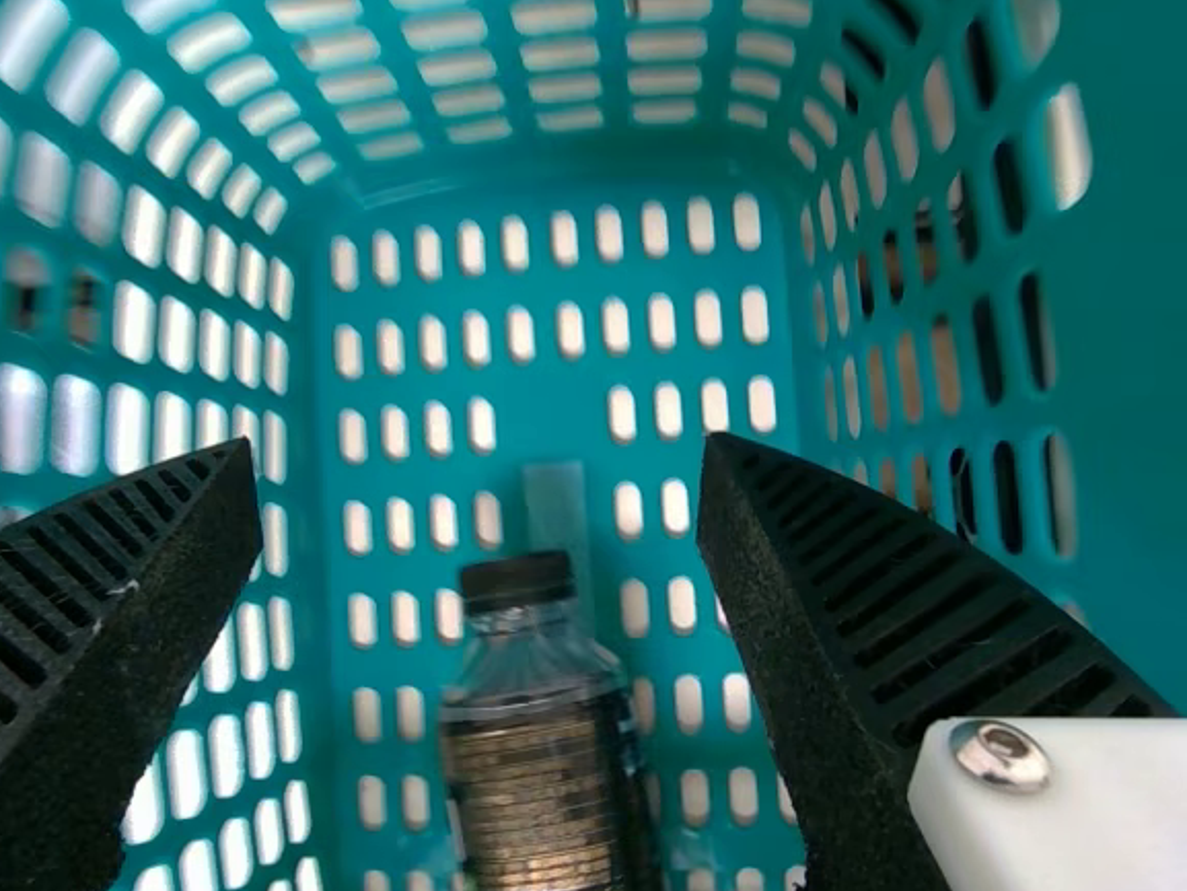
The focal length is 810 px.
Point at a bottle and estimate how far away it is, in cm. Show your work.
Location: (540, 805)
Opposite edges: (449, 787), (637, 751)
Size in the image = sqrt((637 - 449)^2 + (787 - 751)^2) = 191 px
Physical size: about 6.0 cm
Distance = focal length * physical size / size in the image = 810 * 6.0 / 191 = 25.4 cm
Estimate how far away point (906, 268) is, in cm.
22.4
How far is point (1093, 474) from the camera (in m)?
0.158
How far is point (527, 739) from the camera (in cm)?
24.5
